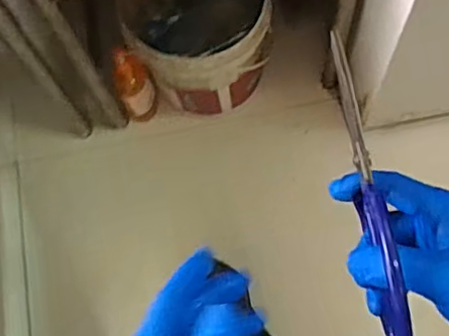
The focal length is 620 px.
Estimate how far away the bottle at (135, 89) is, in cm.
148.2
